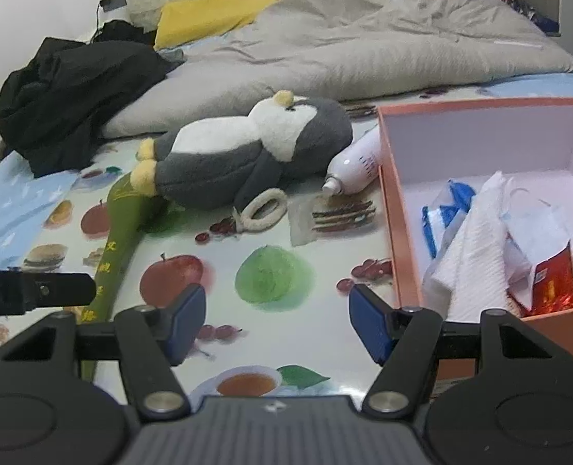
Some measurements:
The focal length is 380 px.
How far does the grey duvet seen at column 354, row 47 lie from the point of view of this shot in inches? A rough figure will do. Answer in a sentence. The estimated depth of the grey duvet seen at column 354, row 47 from the camera is 29 in.
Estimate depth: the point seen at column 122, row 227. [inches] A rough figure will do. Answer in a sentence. The range from the camera to the point seen at column 122, row 227 is 19 in.
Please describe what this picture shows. A dark gripper is positioned above a patterned sheet on which a plush toy, a pink open container of packaged items and several small objects rest, with rumpled bedding behind them.
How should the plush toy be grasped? Gently, around its soft body.
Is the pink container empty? No, the pink container holds several items.
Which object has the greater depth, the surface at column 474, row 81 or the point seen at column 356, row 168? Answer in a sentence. Of the surface at column 474, row 81 and the point seen at column 356, row 168, the one farther from the camera is the surface at column 474, row 81.
